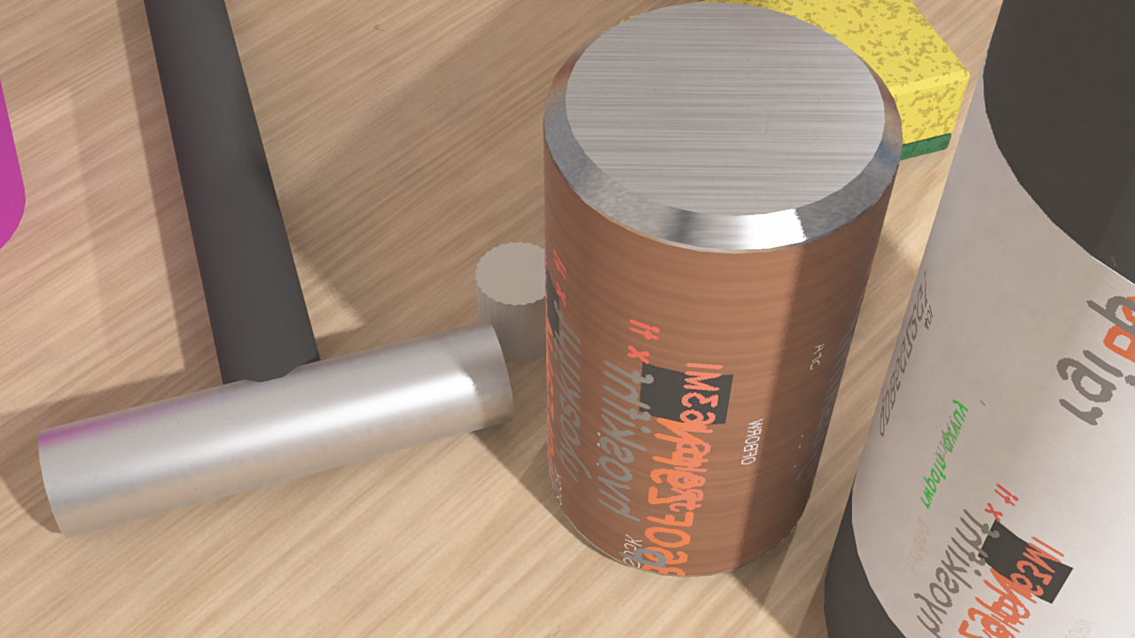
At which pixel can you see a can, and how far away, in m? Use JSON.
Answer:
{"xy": [705, 275], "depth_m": 0.233}

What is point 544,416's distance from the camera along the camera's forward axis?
0.349 meters

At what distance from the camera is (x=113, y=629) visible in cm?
31.1

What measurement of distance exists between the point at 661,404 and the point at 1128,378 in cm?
10.0

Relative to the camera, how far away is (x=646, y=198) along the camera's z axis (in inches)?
9.02

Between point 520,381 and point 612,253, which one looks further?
point 520,381

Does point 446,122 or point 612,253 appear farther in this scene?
point 446,122

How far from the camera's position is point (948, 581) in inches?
9.59

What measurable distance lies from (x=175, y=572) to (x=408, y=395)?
0.228 feet

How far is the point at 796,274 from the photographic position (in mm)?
235

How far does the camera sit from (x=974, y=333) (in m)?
0.208

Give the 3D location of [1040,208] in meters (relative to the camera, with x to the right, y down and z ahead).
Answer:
(0.064, -0.015, 0.182)

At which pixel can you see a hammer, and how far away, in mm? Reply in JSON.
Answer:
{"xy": [255, 333], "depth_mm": 334}

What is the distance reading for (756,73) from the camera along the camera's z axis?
25.0 cm

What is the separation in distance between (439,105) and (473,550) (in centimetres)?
16.1

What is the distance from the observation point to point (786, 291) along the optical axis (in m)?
0.238

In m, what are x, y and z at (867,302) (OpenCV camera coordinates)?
(0.084, -0.005, 0.374)

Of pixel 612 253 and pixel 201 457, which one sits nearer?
pixel 612 253

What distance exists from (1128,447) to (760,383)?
79 mm
